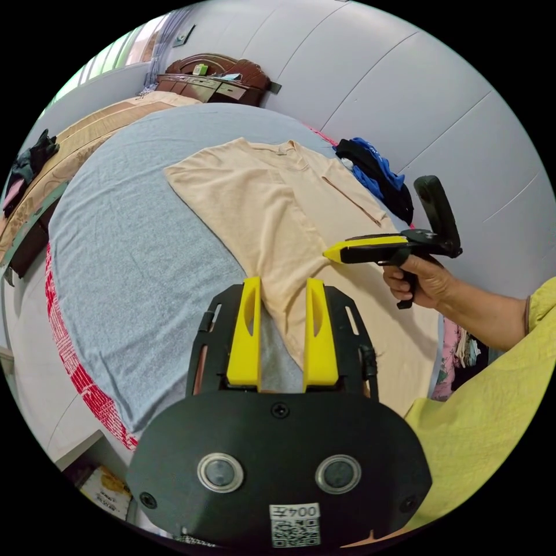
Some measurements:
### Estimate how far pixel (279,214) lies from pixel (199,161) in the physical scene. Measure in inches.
8 inches

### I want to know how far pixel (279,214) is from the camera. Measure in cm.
28 centimetres

